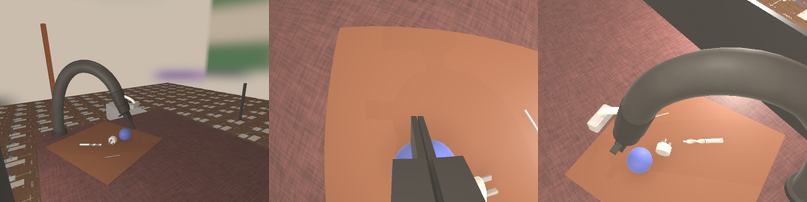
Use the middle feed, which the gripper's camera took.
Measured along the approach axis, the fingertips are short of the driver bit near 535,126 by 43 millimetres.
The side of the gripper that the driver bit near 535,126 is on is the right.
